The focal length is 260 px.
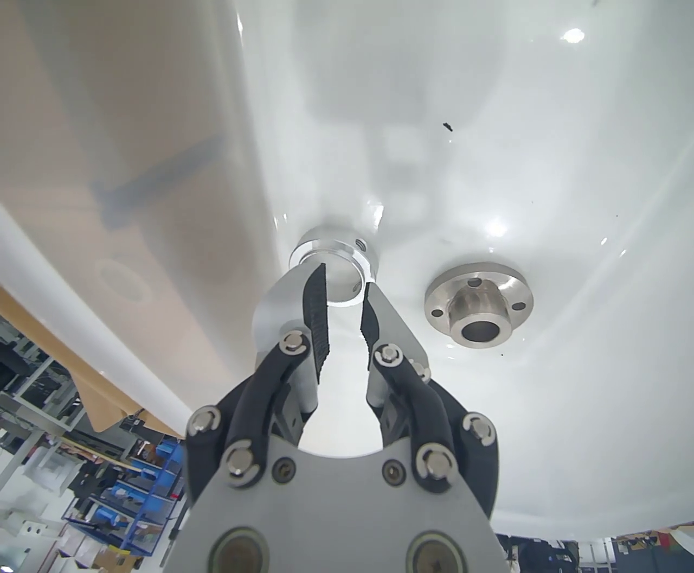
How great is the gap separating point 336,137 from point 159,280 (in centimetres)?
8.9

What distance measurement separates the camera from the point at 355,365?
22.7cm

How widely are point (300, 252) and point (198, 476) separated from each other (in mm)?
105

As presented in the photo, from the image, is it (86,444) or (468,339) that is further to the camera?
(86,444)

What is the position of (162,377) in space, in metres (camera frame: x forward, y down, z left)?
(0.093, 0.032, 0.065)

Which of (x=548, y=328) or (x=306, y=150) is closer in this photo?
(x=306, y=150)

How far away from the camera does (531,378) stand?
19.0 centimetres

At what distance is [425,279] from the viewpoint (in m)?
0.149

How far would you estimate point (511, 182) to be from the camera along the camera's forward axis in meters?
0.105

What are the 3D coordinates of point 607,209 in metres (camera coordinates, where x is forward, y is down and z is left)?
(0.103, -0.034, -0.115)

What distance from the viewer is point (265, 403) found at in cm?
7.2

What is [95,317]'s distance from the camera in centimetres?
6.7

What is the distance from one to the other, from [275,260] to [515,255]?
13.3cm

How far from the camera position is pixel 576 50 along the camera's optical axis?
0.073m

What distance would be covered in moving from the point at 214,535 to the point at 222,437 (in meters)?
0.024

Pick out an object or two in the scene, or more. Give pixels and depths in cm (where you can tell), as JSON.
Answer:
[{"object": "flanged hub", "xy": [479, 312], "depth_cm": 12.7}, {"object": "silver ring", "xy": [333, 248]}]

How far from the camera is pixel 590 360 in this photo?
0.539ft

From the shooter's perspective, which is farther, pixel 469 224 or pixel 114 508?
pixel 114 508
